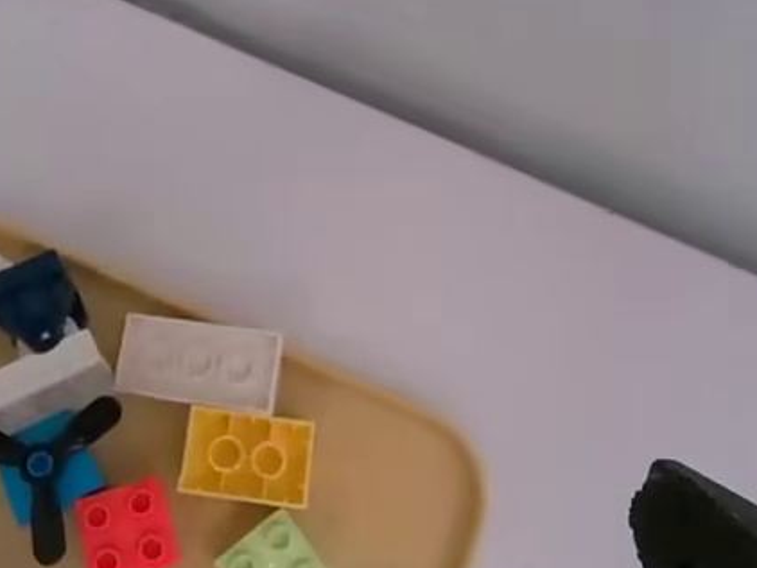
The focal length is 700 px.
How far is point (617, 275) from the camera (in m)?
0.331
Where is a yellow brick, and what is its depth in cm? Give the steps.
Location: (250, 456)
Endpoints: (183, 451), (310, 465)
Span in pixels = √((310 - 183)² + (465 - 451)²) = 128 px
Actual span ≈ 4.8 cm
Distance = focal length × actual span / span in pixels = 700 × 4.8 / 128 = 26.2 cm
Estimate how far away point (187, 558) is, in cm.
27.1
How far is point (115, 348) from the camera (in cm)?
29.6
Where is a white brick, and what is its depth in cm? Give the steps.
Location: (201, 362)
Endpoints: (119, 353), (278, 373)
Span in pixels = √((278 - 119)² + (373 - 353)²) = 160 px
Actual span ≈ 6.5 cm
Distance = focal length × actual span / span in pixels = 700 × 6.5 / 160 = 28.4 cm
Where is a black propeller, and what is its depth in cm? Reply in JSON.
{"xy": [43, 456], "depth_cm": 25.7}
